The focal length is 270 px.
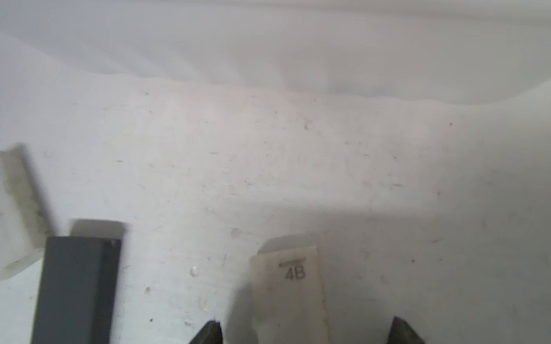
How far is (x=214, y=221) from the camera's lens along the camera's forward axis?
11.3 centimetres

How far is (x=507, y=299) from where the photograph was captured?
0.088m

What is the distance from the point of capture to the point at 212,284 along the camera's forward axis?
0.109 meters

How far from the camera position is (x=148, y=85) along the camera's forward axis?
12.8 cm

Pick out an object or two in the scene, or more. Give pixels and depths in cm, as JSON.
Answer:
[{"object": "white eraser", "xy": [294, 330], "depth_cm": 9.1}, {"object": "table", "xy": [499, 214], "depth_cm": 9.4}, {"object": "dark grey eraser", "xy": [75, 303], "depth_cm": 10.6}]

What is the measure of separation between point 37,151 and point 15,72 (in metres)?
0.040

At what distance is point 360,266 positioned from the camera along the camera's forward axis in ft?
0.327

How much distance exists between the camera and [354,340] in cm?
9.6

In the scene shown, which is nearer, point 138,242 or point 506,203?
point 506,203

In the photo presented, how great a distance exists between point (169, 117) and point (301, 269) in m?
0.083

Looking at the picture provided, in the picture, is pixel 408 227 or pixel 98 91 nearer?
pixel 408 227

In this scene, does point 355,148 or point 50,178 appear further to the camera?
point 50,178

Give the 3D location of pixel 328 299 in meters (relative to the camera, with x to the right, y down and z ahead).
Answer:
(0.021, 0.046, 0.100)

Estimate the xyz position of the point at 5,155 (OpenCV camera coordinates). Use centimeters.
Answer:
(-11.2, -0.6, 12.5)

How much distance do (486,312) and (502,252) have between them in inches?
0.85

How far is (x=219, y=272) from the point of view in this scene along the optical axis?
4.30 inches

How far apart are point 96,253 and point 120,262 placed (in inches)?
0.40

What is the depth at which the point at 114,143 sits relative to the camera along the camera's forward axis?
4.96 inches
